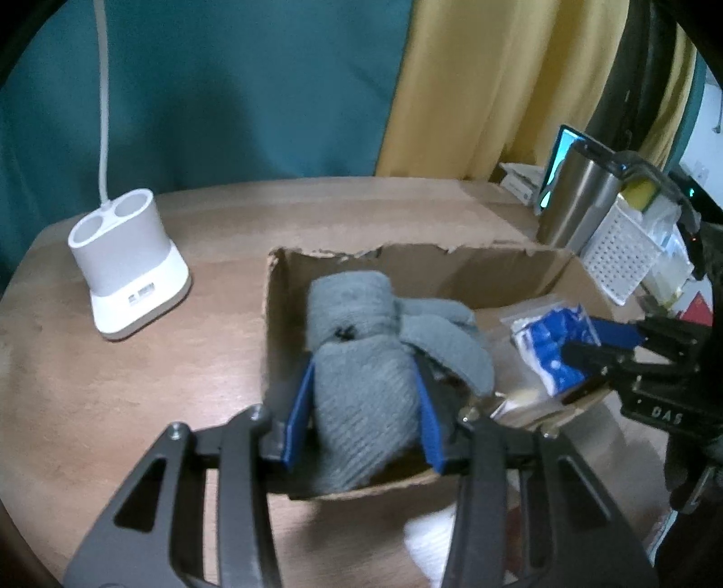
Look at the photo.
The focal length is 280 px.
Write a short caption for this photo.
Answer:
Gripper handling grey knitwear at a cardboard box
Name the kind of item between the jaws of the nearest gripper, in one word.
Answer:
Fabric
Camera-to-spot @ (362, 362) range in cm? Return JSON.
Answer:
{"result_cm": 10.0}
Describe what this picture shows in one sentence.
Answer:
A gripper with blue-lined jaws is around a bundled grey knit item over an open cardboard box on a wooden table, with a second gripper at the right and teal and yellow curtains behind.
